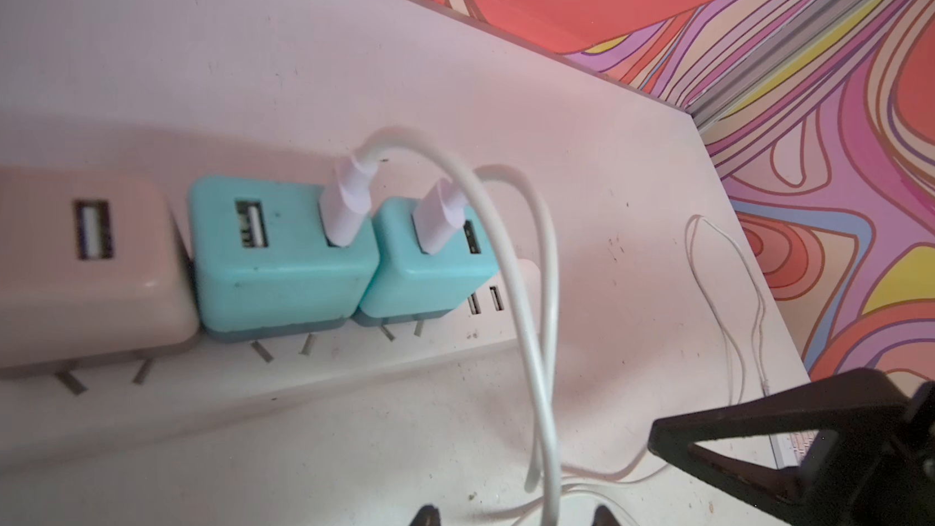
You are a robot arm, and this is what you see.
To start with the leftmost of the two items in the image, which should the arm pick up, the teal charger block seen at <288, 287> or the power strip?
the power strip
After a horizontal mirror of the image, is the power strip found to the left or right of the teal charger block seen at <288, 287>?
right
